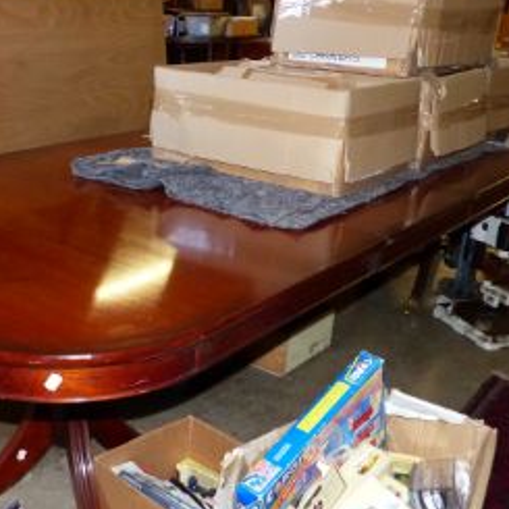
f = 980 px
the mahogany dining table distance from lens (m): 2.3
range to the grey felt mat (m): 2.9
